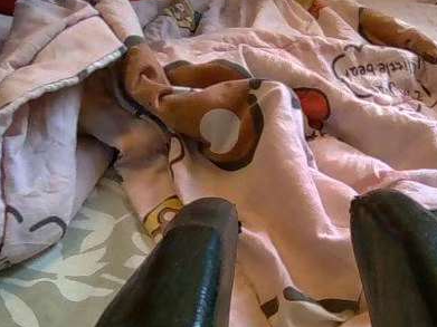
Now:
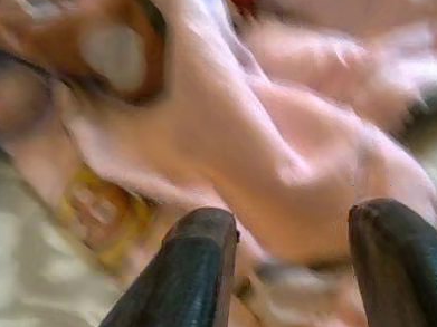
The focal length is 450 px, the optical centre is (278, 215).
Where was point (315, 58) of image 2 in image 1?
[358, 167]
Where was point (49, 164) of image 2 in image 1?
[148, 189]
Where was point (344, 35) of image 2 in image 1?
[382, 159]
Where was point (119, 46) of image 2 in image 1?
[224, 124]
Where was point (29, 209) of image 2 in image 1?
[124, 215]
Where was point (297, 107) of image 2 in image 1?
[339, 193]
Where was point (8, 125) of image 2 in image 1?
[129, 156]
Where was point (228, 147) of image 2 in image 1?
[284, 206]
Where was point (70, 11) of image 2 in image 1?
[199, 94]
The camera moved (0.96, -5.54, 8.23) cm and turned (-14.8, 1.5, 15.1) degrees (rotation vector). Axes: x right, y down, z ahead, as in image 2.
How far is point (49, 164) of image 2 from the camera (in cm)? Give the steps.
Match in image 1: (148, 189)
Lens distortion: small
Without the rotation = (148, 189) rotated by (14.8, -1.5, -15.1) degrees = (112, 108)
Parallax in x = 112 - 49 = 63 px
Pixels from centre = 112 - 278 = -166 px
Depth = (focal length * move right - pixels from centre * move ahead) / parallax = (450 * 0.96 - (-166) * 8.23) / 63 = (432 - (-1366.18)) / 63 = 1798.18 / 63 = 28.5 cm
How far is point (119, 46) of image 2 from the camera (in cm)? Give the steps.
Match in image 1: (224, 124)
Lens distortion: small
Without the rotation = (224, 124) rotated by (14.8, -1.5, -15.1) degrees = (167, 15)
Parallax in x = 167 - 119 = 48 px
Pixels from centre = 167 - 278 = -111 px
Depth = (focal length * move right - pixels from centre * move ahead) / parallax = (450 * 0.96 - (-111) * 8.23) / 48 = (432 - (-913.53)) / 48 = 1345.53 / 48 = 28.0 cm
